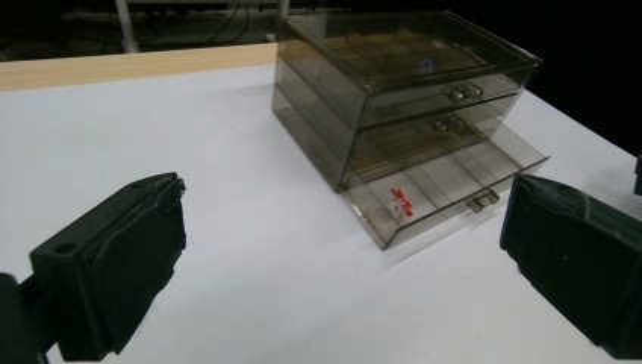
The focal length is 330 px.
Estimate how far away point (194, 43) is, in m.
1.780
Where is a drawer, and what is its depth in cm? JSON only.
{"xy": [455, 188], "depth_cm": 32.8}
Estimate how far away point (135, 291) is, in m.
0.070
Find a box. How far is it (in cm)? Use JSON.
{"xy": [394, 84], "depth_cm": 23.9}
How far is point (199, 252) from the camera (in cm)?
23.5
